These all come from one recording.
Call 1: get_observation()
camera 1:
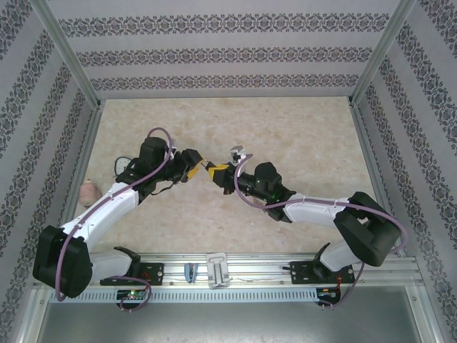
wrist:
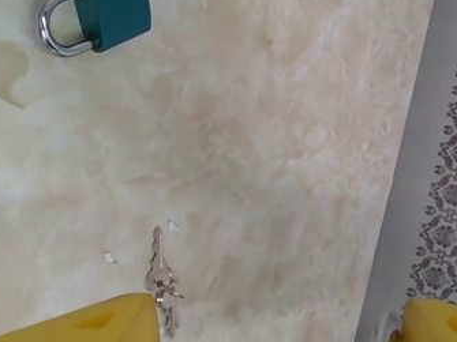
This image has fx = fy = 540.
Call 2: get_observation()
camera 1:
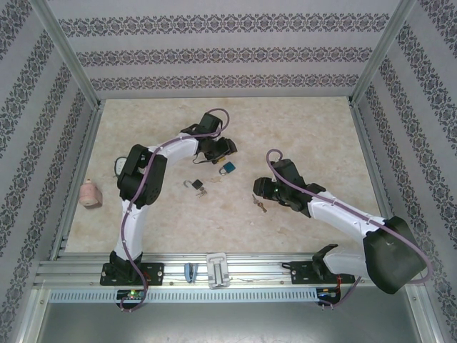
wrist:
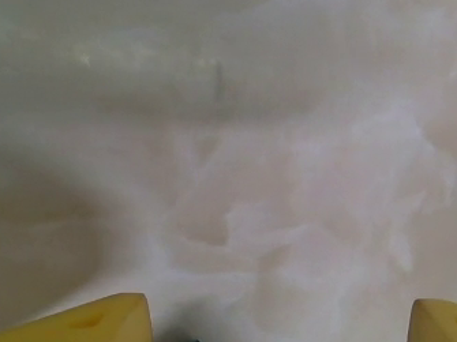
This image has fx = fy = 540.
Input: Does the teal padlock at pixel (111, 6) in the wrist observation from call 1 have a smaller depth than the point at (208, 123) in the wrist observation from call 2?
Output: no
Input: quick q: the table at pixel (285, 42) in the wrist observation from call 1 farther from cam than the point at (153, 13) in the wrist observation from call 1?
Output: yes
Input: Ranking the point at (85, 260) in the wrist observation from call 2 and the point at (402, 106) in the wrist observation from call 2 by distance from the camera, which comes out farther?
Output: the point at (402, 106) in the wrist observation from call 2
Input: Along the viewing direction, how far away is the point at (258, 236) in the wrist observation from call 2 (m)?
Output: 0.123 m
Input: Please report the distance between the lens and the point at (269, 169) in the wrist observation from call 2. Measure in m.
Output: 0.118 m
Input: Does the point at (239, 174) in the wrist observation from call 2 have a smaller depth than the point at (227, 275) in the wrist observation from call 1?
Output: yes
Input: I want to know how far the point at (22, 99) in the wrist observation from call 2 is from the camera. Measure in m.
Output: 0.087 m
